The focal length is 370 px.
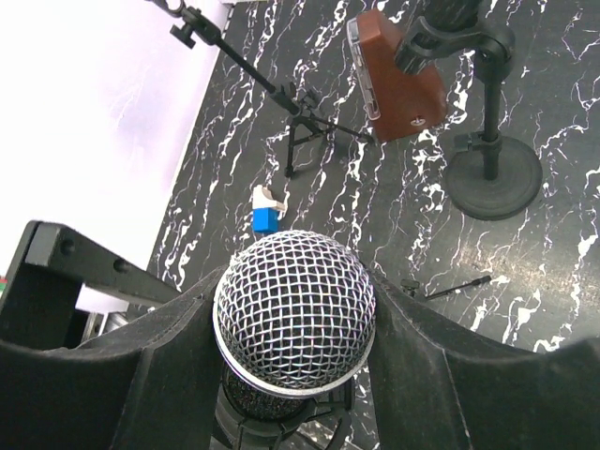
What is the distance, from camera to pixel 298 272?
113mm

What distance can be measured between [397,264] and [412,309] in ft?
1.489

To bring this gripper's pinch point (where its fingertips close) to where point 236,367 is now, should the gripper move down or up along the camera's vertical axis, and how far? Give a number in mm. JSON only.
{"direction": "down", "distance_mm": 22}

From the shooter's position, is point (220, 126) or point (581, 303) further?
point (220, 126)

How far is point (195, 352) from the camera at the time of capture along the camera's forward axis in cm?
9.3

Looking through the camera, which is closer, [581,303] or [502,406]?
[502,406]

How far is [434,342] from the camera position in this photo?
75 mm

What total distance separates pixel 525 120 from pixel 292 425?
492mm

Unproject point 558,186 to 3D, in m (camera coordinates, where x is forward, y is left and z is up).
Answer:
(0.458, -0.324, 0.054)

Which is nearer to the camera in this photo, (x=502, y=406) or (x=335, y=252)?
(x=502, y=406)

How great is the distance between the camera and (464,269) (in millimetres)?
493

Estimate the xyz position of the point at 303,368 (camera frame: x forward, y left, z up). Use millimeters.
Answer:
(108, -1, -41)

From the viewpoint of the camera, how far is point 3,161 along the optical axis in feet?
1.894

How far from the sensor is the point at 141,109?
0.743 meters

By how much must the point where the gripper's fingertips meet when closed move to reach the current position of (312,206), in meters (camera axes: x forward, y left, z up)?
(0.473, -0.022, 0.057)

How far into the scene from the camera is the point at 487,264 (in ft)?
1.579

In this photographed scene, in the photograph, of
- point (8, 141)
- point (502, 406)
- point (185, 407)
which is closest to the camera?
point (502, 406)

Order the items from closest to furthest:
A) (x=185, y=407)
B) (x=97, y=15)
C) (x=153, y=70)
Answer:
(x=185, y=407), (x=97, y=15), (x=153, y=70)

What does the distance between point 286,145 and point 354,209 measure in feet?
0.607

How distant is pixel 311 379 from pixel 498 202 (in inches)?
17.63

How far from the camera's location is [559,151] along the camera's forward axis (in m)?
0.464

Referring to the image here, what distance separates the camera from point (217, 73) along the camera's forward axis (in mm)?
792

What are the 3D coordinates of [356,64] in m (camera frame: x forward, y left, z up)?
(0.438, -0.067, 0.197)

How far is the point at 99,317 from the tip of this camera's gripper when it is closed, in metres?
0.168

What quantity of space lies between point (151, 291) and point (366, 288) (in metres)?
0.147

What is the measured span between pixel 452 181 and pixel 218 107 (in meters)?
0.503

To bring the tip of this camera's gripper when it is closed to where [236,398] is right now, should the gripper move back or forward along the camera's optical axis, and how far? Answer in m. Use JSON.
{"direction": "forward", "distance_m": 0.035}
